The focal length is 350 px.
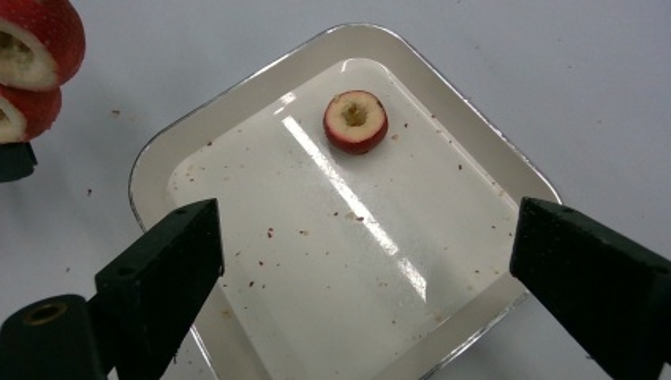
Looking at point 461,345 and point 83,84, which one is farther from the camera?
point 83,84

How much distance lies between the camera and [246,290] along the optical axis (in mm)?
150

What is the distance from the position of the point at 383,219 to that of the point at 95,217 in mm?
143

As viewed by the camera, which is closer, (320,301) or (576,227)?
(576,227)

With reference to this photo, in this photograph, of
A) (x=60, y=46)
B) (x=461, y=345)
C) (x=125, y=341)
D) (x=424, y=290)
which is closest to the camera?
(x=125, y=341)

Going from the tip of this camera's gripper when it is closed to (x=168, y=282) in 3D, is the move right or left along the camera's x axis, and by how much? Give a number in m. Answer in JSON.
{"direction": "left", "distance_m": 0.041}

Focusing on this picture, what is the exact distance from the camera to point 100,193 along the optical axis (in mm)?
176

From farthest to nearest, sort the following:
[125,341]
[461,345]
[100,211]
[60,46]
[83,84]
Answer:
1. [83,84]
2. [100,211]
3. [461,345]
4. [60,46]
5. [125,341]

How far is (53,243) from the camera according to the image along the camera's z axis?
168mm

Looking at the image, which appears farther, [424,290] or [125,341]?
[424,290]

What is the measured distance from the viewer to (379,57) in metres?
0.184

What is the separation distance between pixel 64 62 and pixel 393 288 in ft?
0.442

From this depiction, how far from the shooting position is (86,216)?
0.564 feet

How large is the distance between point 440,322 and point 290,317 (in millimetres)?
62

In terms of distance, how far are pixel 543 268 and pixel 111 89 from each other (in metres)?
0.227

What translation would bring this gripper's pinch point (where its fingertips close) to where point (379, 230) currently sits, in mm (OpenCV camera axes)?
(11, 12, 42)

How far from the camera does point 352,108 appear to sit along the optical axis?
0.526 ft

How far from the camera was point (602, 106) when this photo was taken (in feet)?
0.558

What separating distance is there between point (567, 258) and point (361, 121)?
0.335 ft

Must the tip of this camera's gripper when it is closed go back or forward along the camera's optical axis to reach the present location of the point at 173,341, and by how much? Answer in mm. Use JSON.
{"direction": "back", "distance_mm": 45}

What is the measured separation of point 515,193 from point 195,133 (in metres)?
0.154

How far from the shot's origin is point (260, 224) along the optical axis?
0.160m

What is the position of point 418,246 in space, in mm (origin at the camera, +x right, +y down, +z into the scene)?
(37, 25, 151)

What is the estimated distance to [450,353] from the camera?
12.1 centimetres

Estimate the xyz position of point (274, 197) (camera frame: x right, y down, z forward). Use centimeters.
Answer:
(-2.9, 0.4, 16.4)

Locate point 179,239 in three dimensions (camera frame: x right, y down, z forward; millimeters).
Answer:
(-32, 10, 71)

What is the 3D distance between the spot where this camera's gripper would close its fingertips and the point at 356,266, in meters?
0.046
